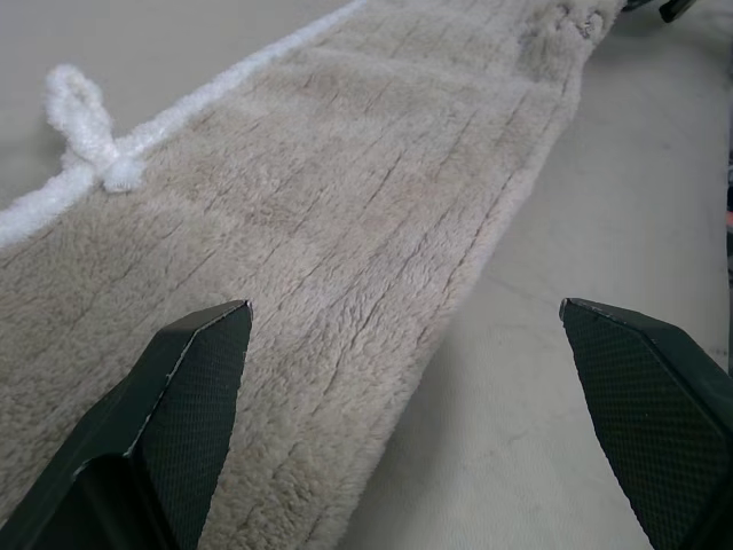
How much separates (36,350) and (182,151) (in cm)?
7.2

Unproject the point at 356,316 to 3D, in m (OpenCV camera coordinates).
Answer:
(-0.004, 0.011, 0.121)

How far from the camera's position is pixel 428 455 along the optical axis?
111 millimetres

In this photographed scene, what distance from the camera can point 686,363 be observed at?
0.07 meters

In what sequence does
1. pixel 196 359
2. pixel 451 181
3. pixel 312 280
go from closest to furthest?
pixel 196 359 → pixel 312 280 → pixel 451 181

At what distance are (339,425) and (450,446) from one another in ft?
0.10

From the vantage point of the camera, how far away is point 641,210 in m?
0.18

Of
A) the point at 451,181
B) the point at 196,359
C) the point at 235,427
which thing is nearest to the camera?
the point at 196,359

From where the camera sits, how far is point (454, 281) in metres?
0.14

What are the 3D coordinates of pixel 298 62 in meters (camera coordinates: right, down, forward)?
(-0.029, -0.087, 0.183)

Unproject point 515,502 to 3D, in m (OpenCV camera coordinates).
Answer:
(0.036, 0.056, 0.111)

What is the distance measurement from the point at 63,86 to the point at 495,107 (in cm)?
15.9

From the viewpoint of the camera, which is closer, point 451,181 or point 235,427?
point 235,427

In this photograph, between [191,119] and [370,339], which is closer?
[370,339]

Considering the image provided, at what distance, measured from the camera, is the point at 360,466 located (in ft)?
0.34

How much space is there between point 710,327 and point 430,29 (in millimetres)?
176

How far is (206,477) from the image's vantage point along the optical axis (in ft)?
0.24

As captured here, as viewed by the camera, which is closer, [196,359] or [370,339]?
[196,359]

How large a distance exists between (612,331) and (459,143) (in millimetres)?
109

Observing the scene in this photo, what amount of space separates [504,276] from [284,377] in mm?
77

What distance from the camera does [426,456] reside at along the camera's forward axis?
110 mm

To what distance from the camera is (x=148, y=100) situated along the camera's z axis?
156mm

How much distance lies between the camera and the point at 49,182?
12.8 centimetres
